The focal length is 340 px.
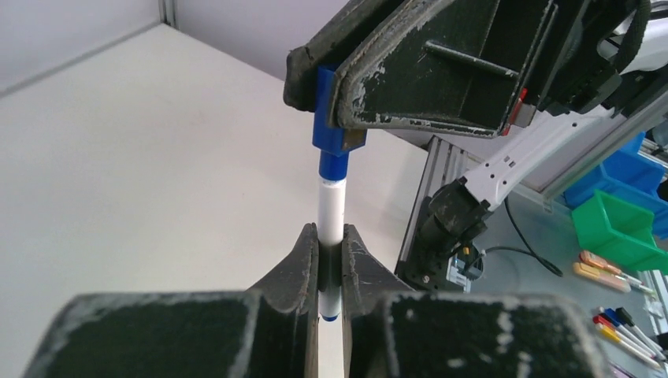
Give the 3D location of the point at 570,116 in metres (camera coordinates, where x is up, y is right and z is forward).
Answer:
(0.096, 0.308, 0.439)

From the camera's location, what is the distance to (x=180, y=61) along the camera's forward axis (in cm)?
74.2

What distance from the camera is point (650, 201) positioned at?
726 mm

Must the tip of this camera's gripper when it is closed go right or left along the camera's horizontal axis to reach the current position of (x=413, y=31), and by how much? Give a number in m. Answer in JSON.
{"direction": "right", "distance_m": 0.023}

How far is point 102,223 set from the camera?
47.3 centimetres

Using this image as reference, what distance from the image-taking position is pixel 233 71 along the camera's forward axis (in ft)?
2.542

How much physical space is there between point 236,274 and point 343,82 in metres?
0.447

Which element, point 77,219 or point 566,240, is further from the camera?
point 566,240

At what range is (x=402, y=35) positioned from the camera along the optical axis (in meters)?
0.091

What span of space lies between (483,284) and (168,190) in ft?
1.816

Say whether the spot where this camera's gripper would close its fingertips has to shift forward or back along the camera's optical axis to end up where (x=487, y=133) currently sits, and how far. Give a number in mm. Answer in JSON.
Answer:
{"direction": "back", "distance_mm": 19}

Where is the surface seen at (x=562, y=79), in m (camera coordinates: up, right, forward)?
(0.074, 0.153, 0.226)

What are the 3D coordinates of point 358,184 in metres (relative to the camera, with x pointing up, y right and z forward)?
(0.011, 0.045, 0.662)

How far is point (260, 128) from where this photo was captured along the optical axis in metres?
0.682

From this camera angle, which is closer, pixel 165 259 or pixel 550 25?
pixel 550 25

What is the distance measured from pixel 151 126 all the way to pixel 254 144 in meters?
0.182

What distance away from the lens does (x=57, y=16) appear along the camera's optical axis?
0.604 meters

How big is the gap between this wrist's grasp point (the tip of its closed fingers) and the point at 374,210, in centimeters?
48.9

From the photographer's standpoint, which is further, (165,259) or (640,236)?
(640,236)

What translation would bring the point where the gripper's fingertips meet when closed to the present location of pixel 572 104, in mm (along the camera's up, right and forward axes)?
(77, 164, 81)

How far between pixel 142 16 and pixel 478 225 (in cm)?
85.3

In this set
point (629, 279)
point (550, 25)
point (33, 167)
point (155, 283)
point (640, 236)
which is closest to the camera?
point (550, 25)

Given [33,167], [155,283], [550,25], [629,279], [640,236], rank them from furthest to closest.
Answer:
[640,236] > [629,279] > [33,167] > [155,283] > [550,25]

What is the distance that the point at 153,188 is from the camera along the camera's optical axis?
530 millimetres

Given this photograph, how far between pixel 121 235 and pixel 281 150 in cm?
30.7

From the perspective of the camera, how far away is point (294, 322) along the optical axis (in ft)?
0.150

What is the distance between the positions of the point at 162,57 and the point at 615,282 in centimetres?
104.7
